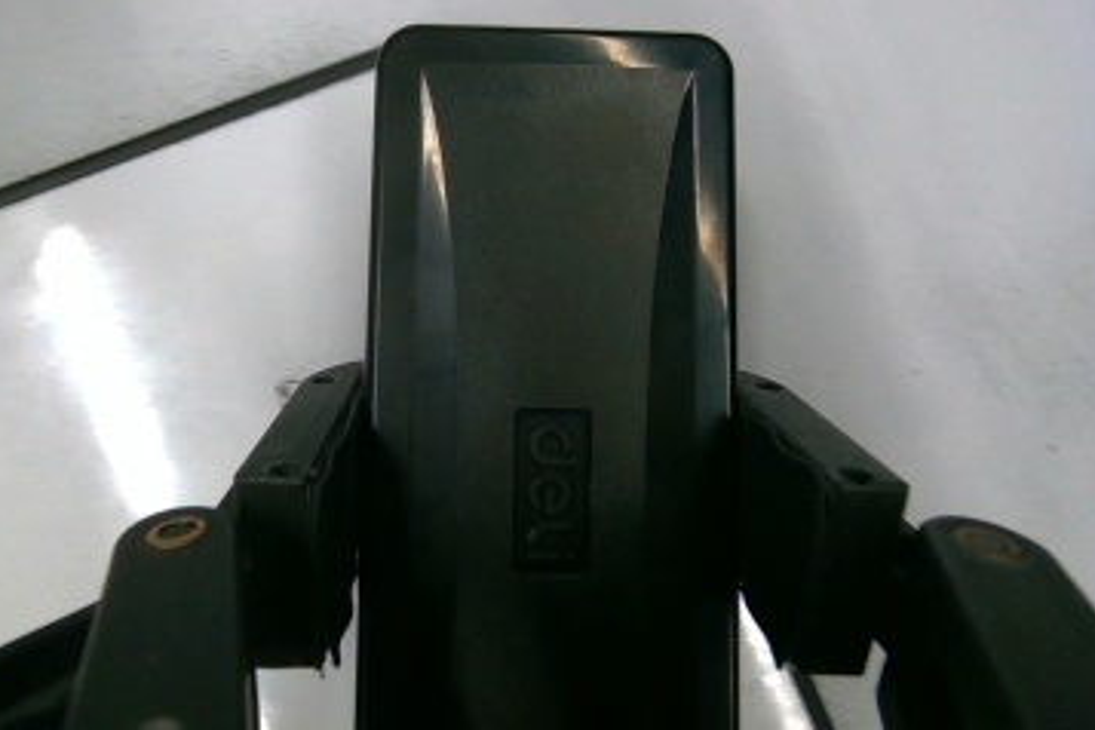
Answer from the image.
How long is the small embossed logo at its longest point?

~1.8 cm

